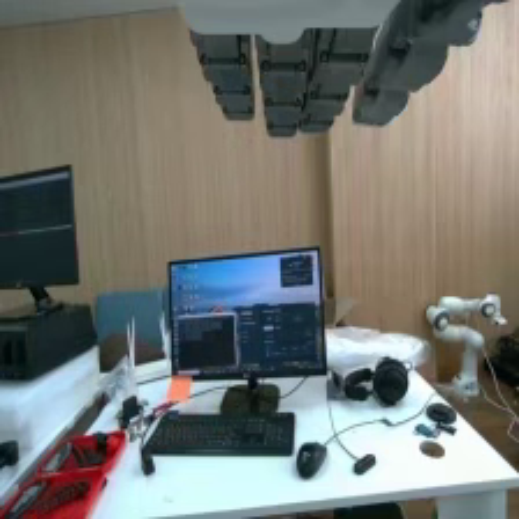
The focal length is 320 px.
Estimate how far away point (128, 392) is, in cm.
116.8
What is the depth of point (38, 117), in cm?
274.0
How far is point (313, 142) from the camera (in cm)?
279.1
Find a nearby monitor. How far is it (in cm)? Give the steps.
Position in the image: (249, 316)
Endpoints: (173, 335), (323, 327)
Span in the image = √((323 - 173)² + (335 - 327)²) = 150 px
Actual span ≈ 53.1 cm
Depth = focal length · actual span / span in the image = 320 · 53.1 / 150 = 113.3 cm
